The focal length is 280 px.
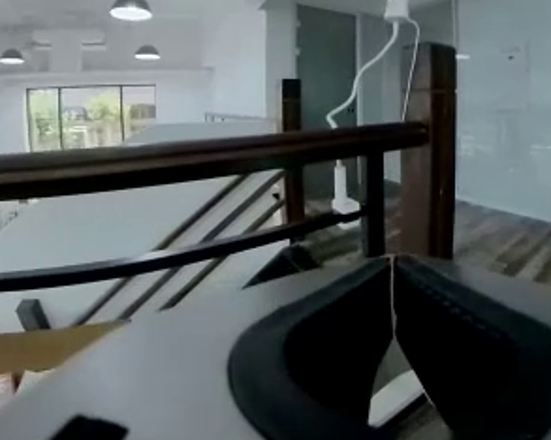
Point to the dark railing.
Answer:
(78, 170)

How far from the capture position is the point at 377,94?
3300 mm

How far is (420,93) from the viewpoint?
704 millimetres

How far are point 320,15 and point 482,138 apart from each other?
7.710ft

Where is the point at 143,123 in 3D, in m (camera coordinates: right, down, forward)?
(-2.634, -1.690, 5.540)

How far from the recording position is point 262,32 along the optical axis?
2.665 metres

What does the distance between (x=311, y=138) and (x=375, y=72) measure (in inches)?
128.76

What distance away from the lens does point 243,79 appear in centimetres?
343.8

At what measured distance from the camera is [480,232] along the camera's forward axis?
194.2 cm

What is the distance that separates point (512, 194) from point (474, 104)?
100.1 cm

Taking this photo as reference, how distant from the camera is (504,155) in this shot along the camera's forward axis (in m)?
2.001

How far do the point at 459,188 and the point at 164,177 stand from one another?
9.817 feet

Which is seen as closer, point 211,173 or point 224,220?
point 211,173

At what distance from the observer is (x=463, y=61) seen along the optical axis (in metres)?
2.088

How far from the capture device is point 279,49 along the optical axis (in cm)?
272.6

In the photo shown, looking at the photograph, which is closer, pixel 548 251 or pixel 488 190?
pixel 548 251

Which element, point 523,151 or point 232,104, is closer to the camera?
point 523,151

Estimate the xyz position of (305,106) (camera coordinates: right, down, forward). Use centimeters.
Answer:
(29.2, -128.9, 314.0)
